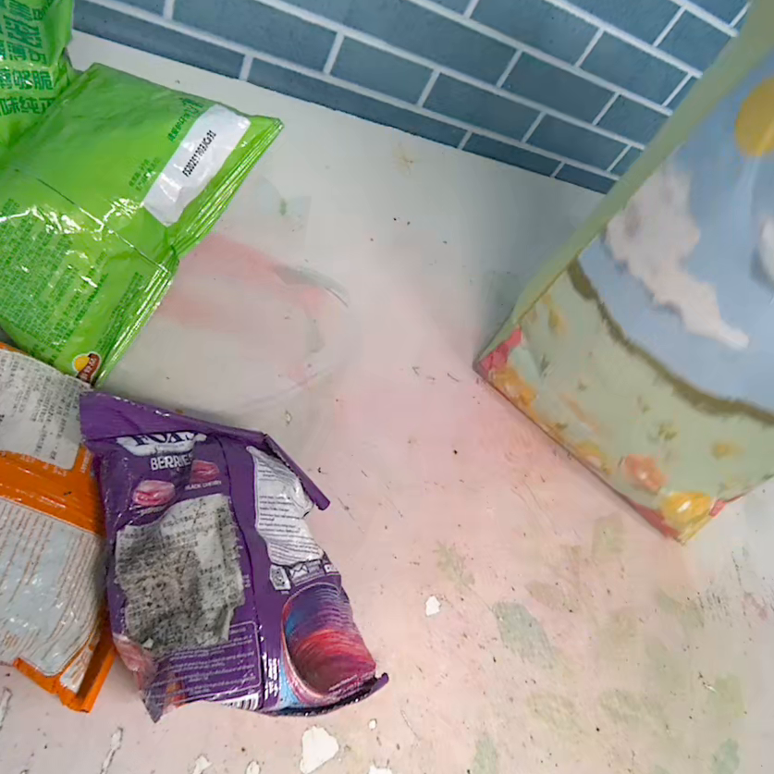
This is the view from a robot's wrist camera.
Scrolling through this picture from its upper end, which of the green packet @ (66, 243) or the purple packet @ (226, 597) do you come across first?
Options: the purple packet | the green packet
the green packet
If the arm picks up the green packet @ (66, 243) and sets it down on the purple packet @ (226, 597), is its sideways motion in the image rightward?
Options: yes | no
yes
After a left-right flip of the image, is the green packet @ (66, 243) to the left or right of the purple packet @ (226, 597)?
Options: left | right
right
